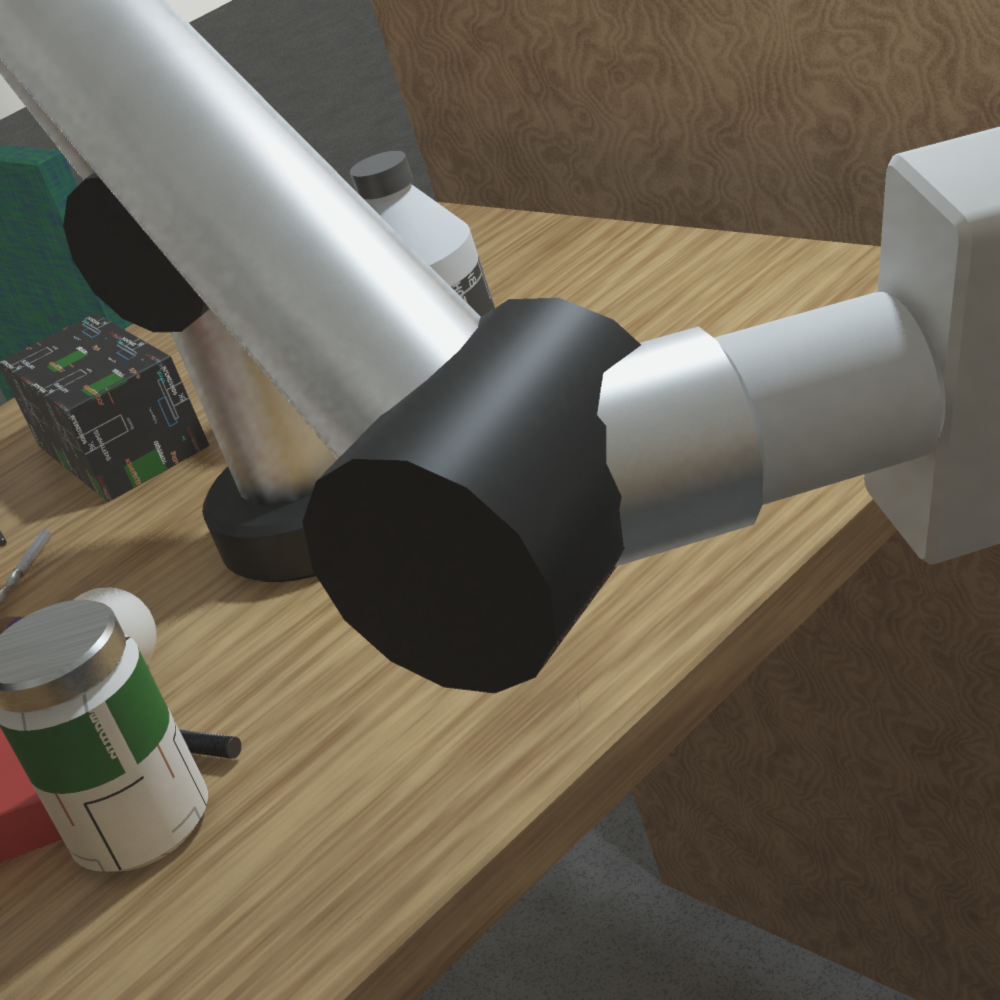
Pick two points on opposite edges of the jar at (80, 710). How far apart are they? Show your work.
Actual span ~ 11.4 cm
Edges: (32, 613), (155, 860)
Span in the image = sqrt((155 - 32)**2 + (860 - 613)**2) = 276 px
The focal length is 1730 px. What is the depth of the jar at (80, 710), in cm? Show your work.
Distance from the camera = focal length * actual span / span in the image = 1730 * 11.4 / 276 = 71.5 cm
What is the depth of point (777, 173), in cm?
116.2
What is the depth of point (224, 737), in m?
0.760
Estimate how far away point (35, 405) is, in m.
1.053
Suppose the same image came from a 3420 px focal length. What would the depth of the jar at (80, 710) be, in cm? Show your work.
Distance from the camera = focal length * actual span / span in the image = 3420 * 11.4 / 276 = 141.3 cm
